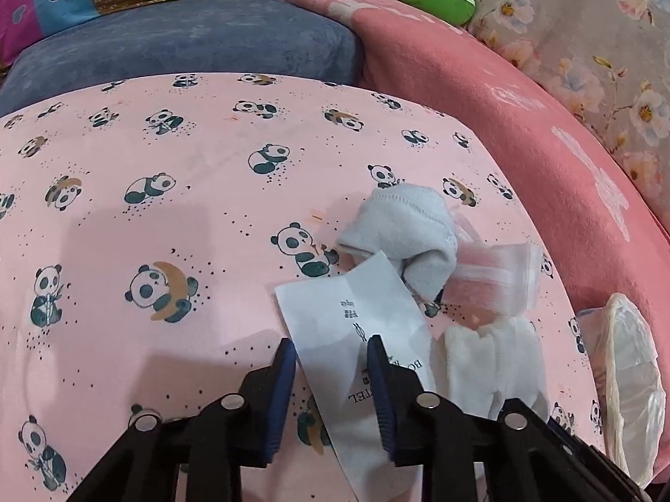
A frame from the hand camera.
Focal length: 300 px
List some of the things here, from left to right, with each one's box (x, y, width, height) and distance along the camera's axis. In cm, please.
gray sock: [337, 184, 120, 118]; 13.0 cm
clear plastic packet: [442, 218, 100, 99]; 12.5 cm

